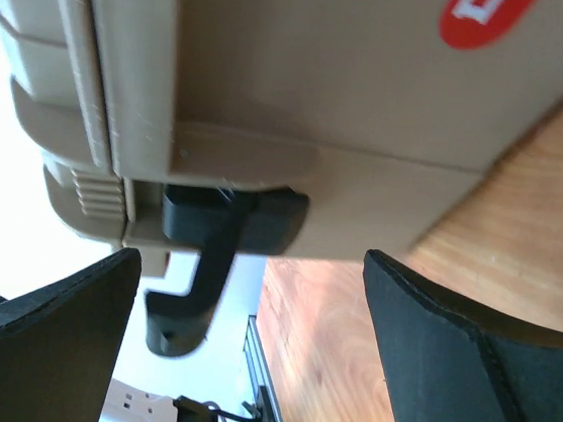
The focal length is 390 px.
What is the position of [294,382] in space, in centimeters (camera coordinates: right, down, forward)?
(1.5, 20.2, 46.4)

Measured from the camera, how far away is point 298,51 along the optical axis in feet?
0.412

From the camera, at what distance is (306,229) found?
211 mm

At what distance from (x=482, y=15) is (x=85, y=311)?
5.91 inches

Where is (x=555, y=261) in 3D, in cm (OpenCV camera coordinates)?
(10.9, 2.0, 15.9)

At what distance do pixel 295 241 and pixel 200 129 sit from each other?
0.317 ft

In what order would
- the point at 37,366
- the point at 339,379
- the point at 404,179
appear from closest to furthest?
the point at 37,366, the point at 404,179, the point at 339,379

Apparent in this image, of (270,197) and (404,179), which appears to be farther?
(404,179)

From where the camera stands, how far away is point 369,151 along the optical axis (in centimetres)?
16.9

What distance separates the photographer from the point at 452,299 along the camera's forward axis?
0.097 meters

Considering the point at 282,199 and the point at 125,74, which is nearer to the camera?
the point at 125,74

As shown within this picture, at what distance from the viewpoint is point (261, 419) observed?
1.732ft

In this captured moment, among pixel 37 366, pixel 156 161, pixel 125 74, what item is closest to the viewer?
pixel 37 366

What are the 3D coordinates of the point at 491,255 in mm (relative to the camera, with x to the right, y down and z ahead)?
(102, 22, 193)

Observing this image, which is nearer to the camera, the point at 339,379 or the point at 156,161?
the point at 156,161

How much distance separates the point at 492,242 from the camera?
19.3 cm

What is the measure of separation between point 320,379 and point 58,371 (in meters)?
0.331

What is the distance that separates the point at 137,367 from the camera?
2.549ft

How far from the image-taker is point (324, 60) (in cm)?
13.0

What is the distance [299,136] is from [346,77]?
30 mm

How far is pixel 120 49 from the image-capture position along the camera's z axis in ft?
0.326

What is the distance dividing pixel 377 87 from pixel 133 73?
84 mm

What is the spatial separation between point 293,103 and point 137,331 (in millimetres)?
737
